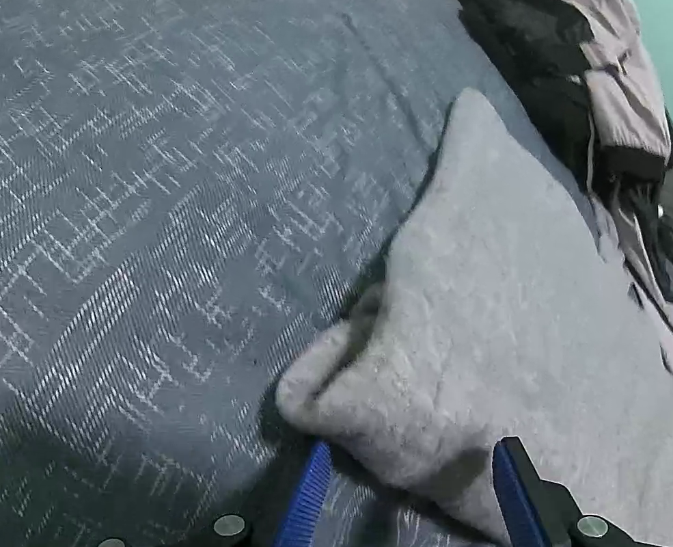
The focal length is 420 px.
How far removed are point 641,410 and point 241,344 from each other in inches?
12.64

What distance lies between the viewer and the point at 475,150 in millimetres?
241

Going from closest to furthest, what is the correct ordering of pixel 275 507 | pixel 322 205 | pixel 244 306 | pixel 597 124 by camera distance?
pixel 275 507 → pixel 244 306 → pixel 322 205 → pixel 597 124

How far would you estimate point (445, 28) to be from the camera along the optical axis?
0.39m

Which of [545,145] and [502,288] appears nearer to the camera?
[502,288]

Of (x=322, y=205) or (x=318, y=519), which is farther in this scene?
(x=322, y=205)

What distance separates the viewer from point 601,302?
0.914 feet

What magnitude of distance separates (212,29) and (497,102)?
299mm

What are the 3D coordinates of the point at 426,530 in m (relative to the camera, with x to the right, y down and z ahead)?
(0.032, 0.097, 0.137)

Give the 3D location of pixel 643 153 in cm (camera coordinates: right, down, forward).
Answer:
(35.4, -16.0, 39.4)

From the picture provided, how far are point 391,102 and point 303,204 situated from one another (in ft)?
0.38

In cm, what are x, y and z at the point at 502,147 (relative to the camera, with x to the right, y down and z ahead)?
(11.3, -9.2, 27.4)

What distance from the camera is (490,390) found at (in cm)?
13.7

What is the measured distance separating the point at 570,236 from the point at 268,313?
0.25 meters

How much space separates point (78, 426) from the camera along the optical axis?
0.09 m

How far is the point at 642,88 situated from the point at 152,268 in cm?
59.0

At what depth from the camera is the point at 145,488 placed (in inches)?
3.80

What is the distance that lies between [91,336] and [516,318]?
0.535 feet

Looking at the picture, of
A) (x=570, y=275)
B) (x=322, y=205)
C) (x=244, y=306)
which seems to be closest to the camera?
(x=244, y=306)

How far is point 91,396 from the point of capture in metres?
0.10

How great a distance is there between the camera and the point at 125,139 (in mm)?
131

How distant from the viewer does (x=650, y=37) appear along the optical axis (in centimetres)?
70.1
